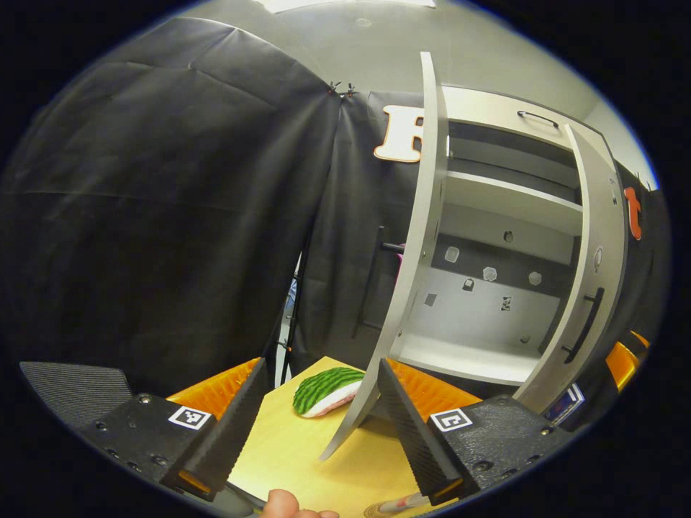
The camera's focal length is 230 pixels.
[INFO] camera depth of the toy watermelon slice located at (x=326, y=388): 20.9 in.
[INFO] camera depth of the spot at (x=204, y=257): 17.8 in.
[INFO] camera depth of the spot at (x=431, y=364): 16.3 in.
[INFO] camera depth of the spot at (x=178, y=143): 12.6 in.
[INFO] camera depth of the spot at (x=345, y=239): 33.2 in.
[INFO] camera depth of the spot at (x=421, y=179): 7.1 in.
